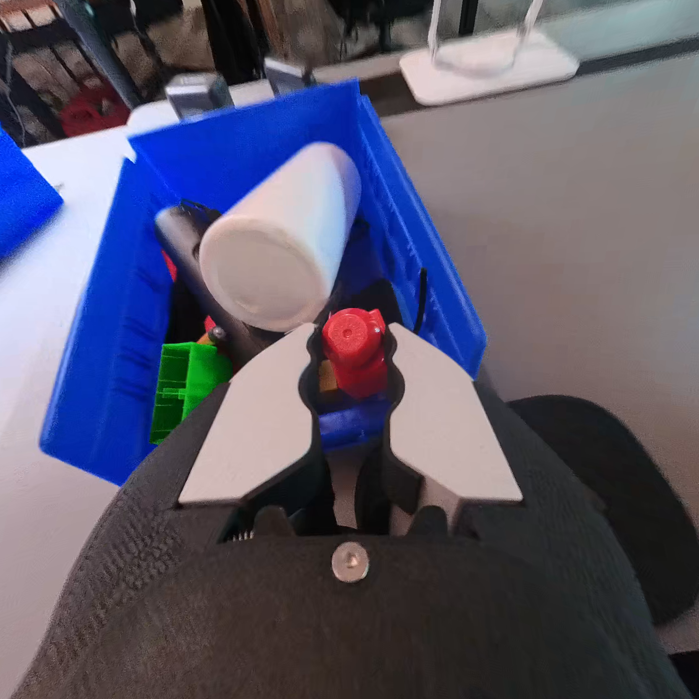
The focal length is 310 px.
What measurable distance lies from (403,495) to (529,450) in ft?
0.10

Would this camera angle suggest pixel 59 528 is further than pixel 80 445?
Yes

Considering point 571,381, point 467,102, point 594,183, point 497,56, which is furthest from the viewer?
point 497,56

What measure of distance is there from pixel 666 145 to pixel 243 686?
21.28 inches

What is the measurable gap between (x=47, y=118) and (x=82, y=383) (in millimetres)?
2453

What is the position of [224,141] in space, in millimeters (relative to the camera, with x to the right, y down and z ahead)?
(-117, -196, 292)

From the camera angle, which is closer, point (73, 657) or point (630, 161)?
point (73, 657)

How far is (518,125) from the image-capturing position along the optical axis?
38.6cm

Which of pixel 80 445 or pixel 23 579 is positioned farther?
pixel 23 579

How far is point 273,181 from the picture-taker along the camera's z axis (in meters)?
0.18

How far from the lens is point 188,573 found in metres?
0.05

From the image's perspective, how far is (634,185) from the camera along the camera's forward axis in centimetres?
31.3

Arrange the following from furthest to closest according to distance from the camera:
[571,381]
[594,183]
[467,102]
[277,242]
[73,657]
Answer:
[467,102]
[594,183]
[571,381]
[277,242]
[73,657]

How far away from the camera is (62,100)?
1.95 m

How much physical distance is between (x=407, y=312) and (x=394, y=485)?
0.18 metres

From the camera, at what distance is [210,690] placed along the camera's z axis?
3.8 centimetres

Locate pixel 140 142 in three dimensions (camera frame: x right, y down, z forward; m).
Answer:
(-0.188, -0.186, 0.280)

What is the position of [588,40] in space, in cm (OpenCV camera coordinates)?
(36.4, -47.0, 46.4)

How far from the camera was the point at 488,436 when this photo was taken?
0.246 feet

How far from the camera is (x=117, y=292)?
21.0 cm

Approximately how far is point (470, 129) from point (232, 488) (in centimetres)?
48.8

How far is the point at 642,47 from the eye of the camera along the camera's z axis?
43.7 centimetres

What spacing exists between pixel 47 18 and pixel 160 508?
208.6cm
